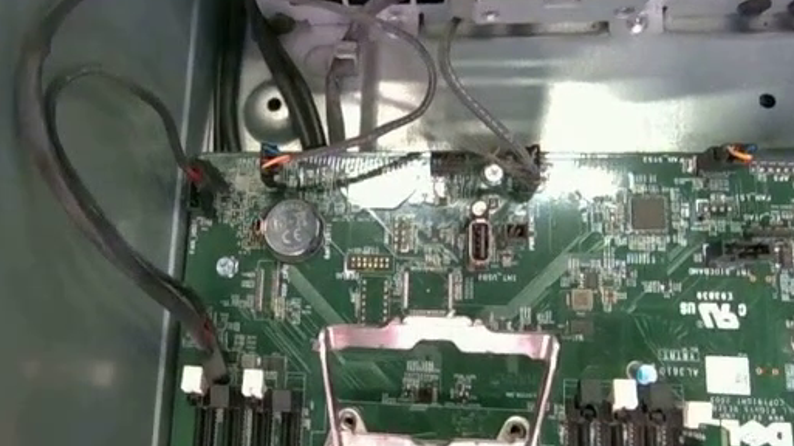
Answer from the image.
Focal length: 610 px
Q1. Find a coin battery. Give the pixel, then the depth in metres.
A1. (293, 228), 0.22 m

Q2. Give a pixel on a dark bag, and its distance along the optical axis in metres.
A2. The camera can't see the dark bag from here.

Q3. Find the board. Give the pixel, then the depth in metres.
A3. (647, 281), 0.20 m

